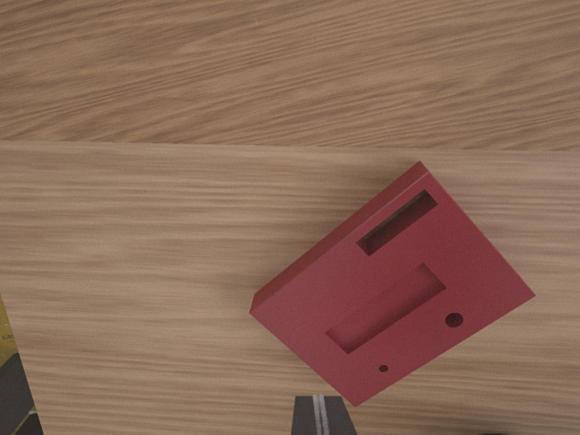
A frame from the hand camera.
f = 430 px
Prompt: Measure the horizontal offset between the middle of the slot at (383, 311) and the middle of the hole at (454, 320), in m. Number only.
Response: 0.040

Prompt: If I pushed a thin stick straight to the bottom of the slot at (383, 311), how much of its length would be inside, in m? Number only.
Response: 0.005

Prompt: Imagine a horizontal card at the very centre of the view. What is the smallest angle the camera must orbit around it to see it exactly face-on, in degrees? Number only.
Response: 23

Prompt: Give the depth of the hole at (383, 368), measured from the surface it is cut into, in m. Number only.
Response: 0.004

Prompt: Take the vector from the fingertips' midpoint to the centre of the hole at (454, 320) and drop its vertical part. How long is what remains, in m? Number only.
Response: 0.080

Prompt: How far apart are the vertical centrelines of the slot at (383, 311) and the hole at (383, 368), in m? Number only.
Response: 0.042

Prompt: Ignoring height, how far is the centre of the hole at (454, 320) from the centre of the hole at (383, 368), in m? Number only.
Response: 0.053

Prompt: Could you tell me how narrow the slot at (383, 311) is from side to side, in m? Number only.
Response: 0.021

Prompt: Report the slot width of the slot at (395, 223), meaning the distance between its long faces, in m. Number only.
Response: 0.011

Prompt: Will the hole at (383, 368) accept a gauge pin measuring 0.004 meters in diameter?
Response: yes

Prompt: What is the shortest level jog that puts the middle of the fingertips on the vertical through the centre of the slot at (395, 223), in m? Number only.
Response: 0.055

